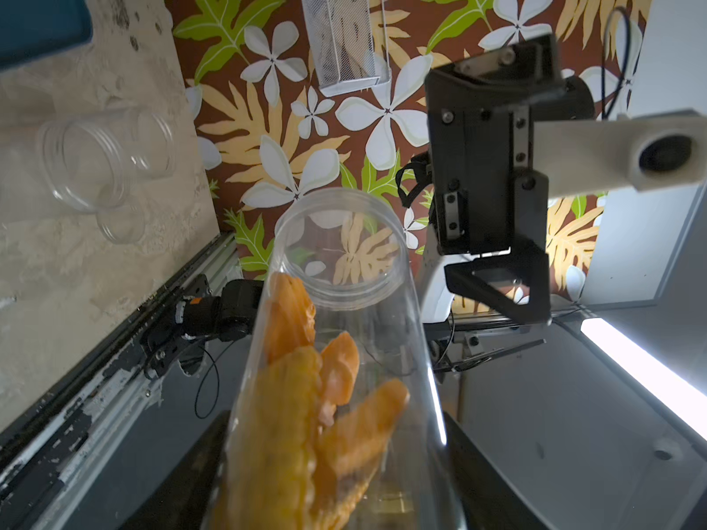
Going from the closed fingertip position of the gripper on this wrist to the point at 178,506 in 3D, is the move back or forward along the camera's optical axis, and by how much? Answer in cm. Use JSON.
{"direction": "back", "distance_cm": 3.6}

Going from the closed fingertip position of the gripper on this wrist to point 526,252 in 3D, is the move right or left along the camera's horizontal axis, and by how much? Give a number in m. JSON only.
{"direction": "right", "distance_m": 0.125}

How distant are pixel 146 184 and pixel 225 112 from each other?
30.4 centimetres

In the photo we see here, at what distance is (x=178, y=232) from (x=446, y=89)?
507 millimetres

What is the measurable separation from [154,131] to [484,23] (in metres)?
0.66

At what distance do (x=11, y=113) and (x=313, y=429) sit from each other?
39.5cm

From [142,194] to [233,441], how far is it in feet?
1.58

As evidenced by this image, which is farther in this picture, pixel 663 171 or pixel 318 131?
pixel 318 131

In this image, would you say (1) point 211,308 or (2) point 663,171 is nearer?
(2) point 663,171

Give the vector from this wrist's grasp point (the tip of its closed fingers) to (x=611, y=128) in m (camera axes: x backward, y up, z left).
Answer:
(-0.091, 0.126, -0.159)

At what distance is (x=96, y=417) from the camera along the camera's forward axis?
0.32 meters

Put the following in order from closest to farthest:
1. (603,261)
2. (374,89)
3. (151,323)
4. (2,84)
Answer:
1. (2,84)
2. (151,323)
3. (374,89)
4. (603,261)

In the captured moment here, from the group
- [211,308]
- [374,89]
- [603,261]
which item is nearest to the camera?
[211,308]

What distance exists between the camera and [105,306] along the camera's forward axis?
1.124 feet

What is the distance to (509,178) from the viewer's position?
0.671 ft

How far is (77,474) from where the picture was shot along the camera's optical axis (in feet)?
0.95

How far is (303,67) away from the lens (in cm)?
62.6

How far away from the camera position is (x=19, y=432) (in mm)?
244

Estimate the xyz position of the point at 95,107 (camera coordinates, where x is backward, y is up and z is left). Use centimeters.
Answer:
(-34.6, 18.5, 32.4)

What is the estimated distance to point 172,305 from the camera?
46.6 cm

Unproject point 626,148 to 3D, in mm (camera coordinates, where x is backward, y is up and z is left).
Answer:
(-187, 65, -161)

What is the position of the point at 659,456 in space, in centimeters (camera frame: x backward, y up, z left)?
(-194.4, -107.9, -183.3)

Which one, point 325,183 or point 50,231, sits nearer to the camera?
point 50,231

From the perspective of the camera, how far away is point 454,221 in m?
0.22

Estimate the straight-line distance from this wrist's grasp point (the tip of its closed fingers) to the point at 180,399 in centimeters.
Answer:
50.0

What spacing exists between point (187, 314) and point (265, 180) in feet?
1.20

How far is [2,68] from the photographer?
9.25 inches
